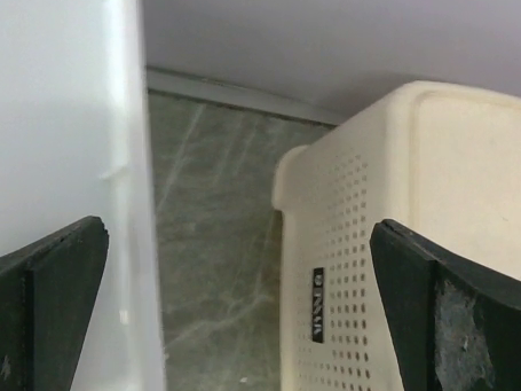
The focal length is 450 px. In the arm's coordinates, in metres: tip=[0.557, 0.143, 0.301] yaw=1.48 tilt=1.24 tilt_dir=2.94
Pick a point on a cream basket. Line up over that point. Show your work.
Cream basket: pixel (341, 262)
Going straight down, the gripper lands at: (151, 291)
Gap right in the picture: about 0.120 m
Gap up in the picture: about 0.015 m
Picture right, in the arm's axes = (cos(yaw), sin(yaw)) = (cos(1.48), sin(1.48)) = (0.091, 0.996)
Picture up, in the arm's axes = (-sin(yaw), cos(yaw)) = (-0.996, 0.091)
Move = gap right * picture right + gap up * picture up = 0.120 * (0.091, 0.996) + 0.015 * (-0.996, 0.091) = (-0.004, 0.121) m
Goal = tip + move = (0.557, 0.143) + (-0.004, 0.121) = (0.553, 0.264) m
Length of the move = sqrt((-0.004)^2 + 0.121^2) = 0.121 m
Already lined up (within 0.02 m)? 0.121 >= 0.02, so no
